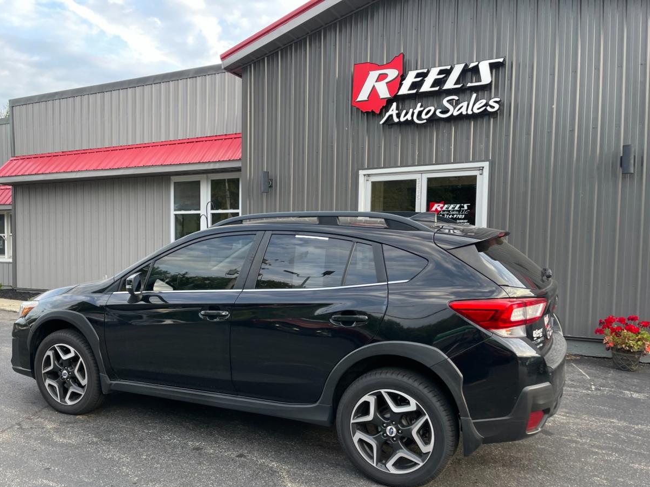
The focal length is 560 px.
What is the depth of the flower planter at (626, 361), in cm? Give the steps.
Edges: (610, 351), (642, 356)
Real size ≈ 38.6 cm
Apparent size = √((642 - 610)² + (356 - 351)²) = 32 px
Depth = focal length · real size / apparent size = 560 · 38.6 / 32 = 675.5 cm
